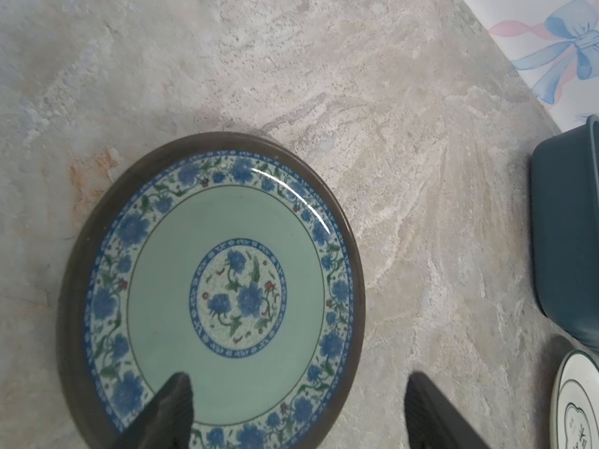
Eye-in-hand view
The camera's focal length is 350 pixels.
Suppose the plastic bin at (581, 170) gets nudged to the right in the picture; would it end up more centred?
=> no
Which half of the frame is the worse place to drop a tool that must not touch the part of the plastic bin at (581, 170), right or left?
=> right
